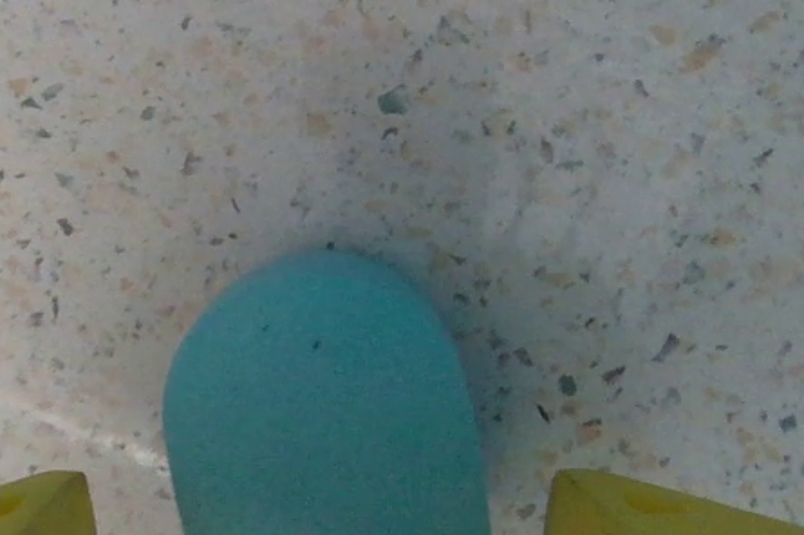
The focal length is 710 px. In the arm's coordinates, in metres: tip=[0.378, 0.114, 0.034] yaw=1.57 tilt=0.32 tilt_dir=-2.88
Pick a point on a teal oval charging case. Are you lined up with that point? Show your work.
Teal oval charging case: pixel (326, 461)
Where the gripper would land: (318, 506)
Offset right in the picture ≈ 0.001 m
Offset up in the picture ≈ 0.009 m
Picture right, in the arm's axes = (cos(yaw), sin(yaw)) = (cos(1.57), sin(1.57)) = (0.001, 1.000)
Picture up, in the arm's axes = (-sin(yaw), cos(yaw)) = (-1.000, 0.001)
Move = offset right · picture right + offset up · picture up = 0.001 · (0.001, 1.000) + 0.009 · (-1.000, 0.001) = (-0.009, 0.001) m
New position = tip + move = (0.378, 0.114) + (-0.009, 0.001) = (0.369, 0.115) m
Distance to move = √((-0.009)² + 0.001²) = 0.009 m
Lined up (within 0.02 m)? 0.009 < 0.02, so yes
